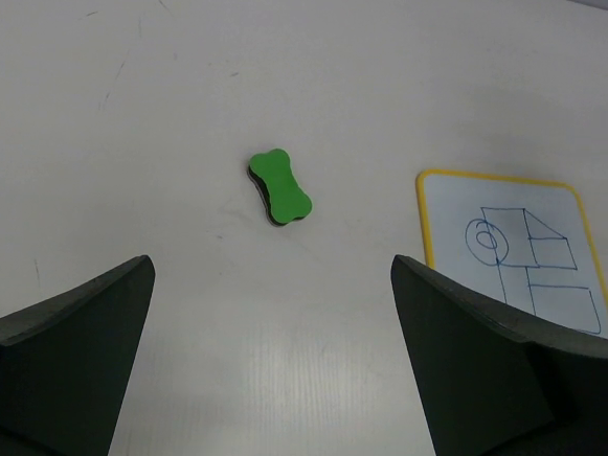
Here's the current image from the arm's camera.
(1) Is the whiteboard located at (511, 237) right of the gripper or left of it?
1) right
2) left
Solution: 1) right
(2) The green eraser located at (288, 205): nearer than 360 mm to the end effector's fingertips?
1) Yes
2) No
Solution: 1) Yes
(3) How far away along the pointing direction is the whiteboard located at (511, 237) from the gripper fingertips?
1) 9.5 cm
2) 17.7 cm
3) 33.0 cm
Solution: 2) 17.7 cm
